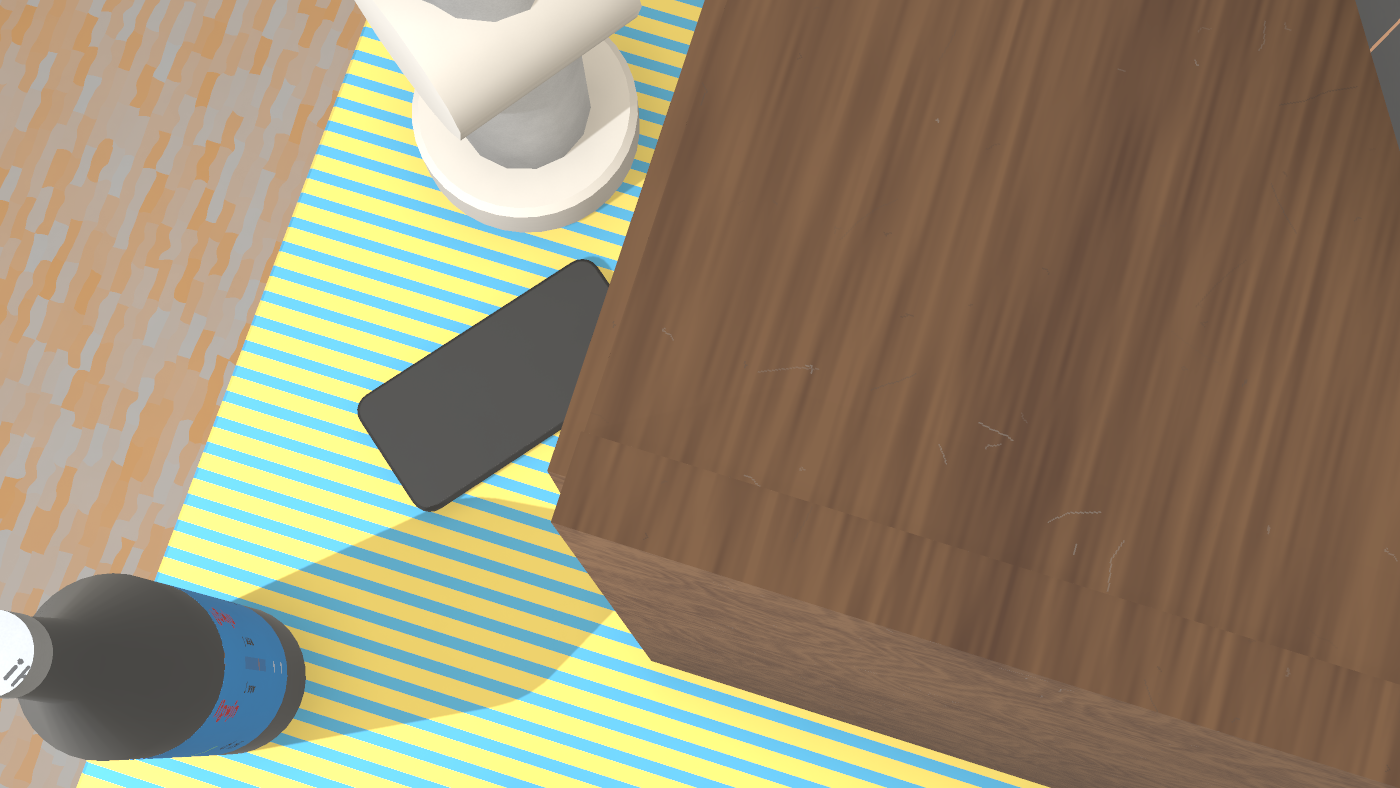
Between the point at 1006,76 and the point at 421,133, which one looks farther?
the point at 421,133

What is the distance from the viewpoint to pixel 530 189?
0.881m

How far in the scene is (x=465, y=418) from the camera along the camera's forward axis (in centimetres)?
88.4

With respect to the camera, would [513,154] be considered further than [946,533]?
Yes

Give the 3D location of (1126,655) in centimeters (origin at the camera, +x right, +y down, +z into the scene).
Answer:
(7.3, 4.5, 28.4)

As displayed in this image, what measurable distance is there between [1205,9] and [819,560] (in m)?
0.125

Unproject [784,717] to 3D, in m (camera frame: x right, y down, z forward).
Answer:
(0.044, 0.167, 0.861)

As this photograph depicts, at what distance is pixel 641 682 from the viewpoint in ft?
2.838

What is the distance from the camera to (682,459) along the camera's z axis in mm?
292

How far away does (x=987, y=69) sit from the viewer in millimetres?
306

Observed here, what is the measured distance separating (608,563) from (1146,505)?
10.8cm

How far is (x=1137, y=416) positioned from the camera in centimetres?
29.3

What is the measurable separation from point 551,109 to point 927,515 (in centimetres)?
56.2

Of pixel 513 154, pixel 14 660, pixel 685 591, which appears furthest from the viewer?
pixel 513 154

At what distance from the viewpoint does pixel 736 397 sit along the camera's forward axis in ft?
0.964

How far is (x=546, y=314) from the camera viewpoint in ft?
2.938

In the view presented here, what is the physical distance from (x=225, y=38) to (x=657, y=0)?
0.796 meters

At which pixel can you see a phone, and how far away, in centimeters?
(487, 389), 88.7 centimeters
